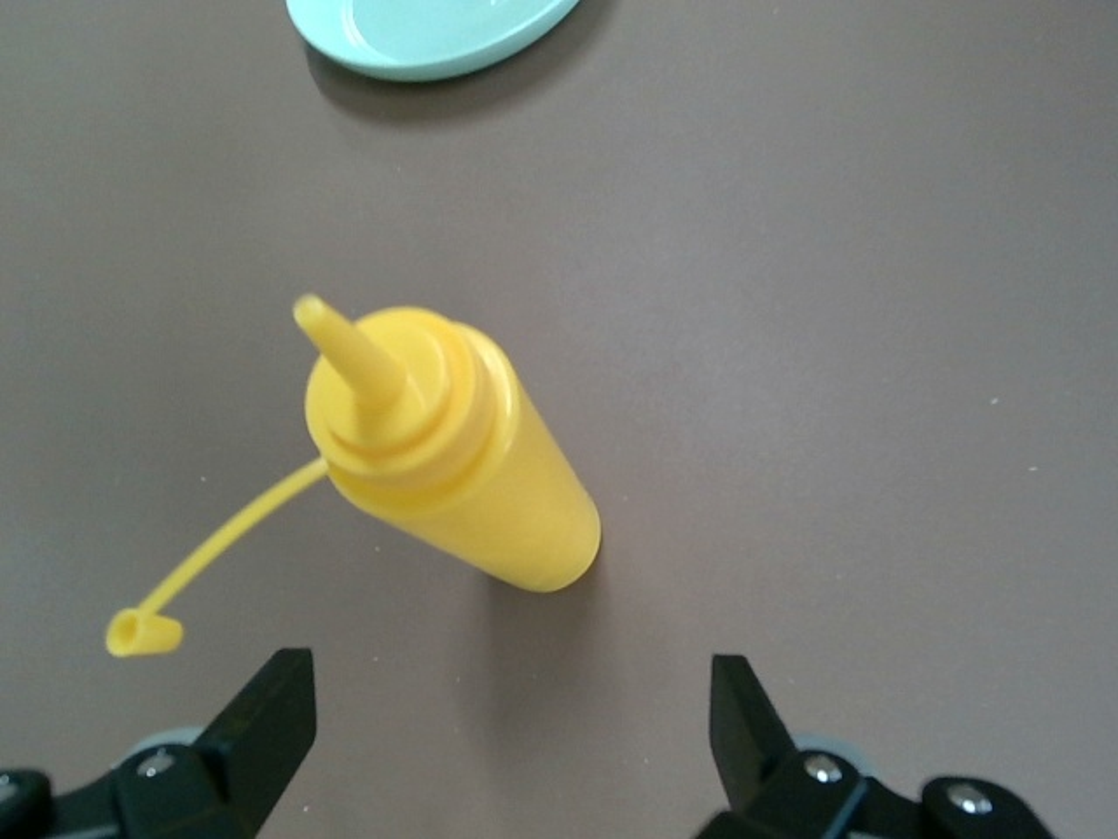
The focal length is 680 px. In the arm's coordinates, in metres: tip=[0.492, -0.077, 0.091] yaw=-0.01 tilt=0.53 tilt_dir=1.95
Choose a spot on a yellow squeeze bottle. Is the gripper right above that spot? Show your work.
Yellow squeeze bottle: at (428, 432)
Where the gripper would land: (588, 673)
Offset right in the picture ≈ -0.005 m
Offset up in the picture ≈ 0.043 m
Picture right, in the arm's axes = (cos(yaw), sin(yaw)) = (cos(-0.01), sin(-0.01)) = (1.000, -0.010)
Picture up, in the arm's axes = (-sin(yaw), cos(yaw)) = (0.010, 1.000)
Move = offset right · picture right + offset up · picture up = -0.005 · (1.000, -0.010) + 0.043 · (0.010, 1.000) = (-0.005, 0.043) m
New position = tip + move = (0.492, -0.077) + (-0.005, 0.043) = (0.487, -0.034) m
Length of the move = √((-0.005)² + 0.043²) = 0.043 m
Lined up (within 0.02 m)? 0.043 ≥ 0.02, so no
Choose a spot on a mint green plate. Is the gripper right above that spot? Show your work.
Mint green plate: at (386, 39)
Where the gripper would land: (588, 673)
Offset right in the picture ≈ -0.110 m
Offset up in the picture ≈ 0.347 m
Picture right, in the arm's axes = (cos(yaw), sin(yaw)) = (cos(-0.01), sin(-0.01)) = (1.000, -0.010)
Picture up, in the arm's axes = (-sin(yaw), cos(yaw)) = (0.010, 1.000)
Move = offset right · picture right + offset up · picture up = -0.110 · (1.000, -0.010) + 0.347 · (0.010, 1.000) = (-0.107, 0.348) m
New position = tip + move = (0.492, -0.077) + (-0.107, 0.348) = (0.385, 0.271) m
Length of the move = √((-0.107)² + 0.348²) = 0.364 m
Lined up (within 0.02 m)? 0.364 ≥ 0.02, so no
